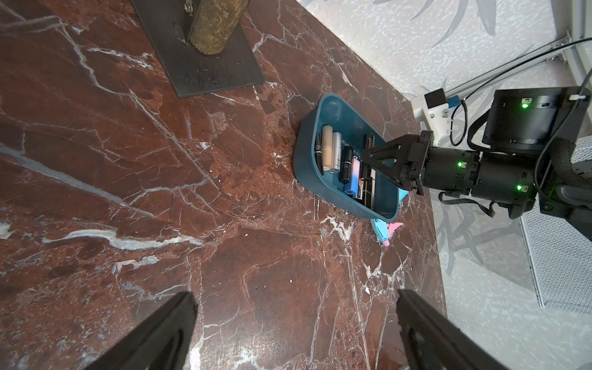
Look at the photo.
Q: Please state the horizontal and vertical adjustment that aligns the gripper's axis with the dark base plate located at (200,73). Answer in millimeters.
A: 127 mm left, 86 mm up.
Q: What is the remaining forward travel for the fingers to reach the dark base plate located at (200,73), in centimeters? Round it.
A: 25 cm.
